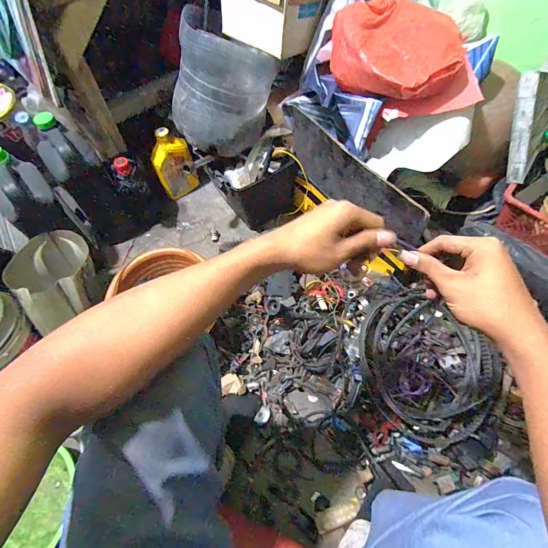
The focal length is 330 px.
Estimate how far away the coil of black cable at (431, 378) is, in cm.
70.7
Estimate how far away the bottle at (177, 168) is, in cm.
100.4
